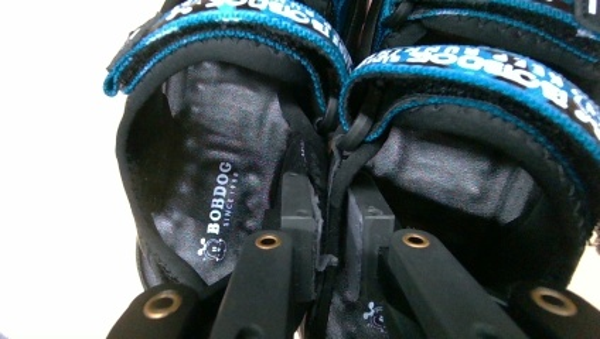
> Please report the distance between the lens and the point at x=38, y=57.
It's roughly 241 millimeters from the lens.
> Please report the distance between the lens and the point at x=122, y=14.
It's roughly 235 millimeters from the lens.
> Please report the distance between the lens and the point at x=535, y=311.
It's roughly 52 millimeters from the lens.
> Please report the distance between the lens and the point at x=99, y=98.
It's roughly 228 millimeters from the lens.
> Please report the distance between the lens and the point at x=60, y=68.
It's roughly 237 millimeters from the lens.
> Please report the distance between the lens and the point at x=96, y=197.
It's roughly 217 millimeters from the lens.
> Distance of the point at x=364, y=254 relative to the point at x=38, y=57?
They're about 298 millimeters apart.
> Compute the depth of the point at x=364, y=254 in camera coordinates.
Depth: 74 millimeters.
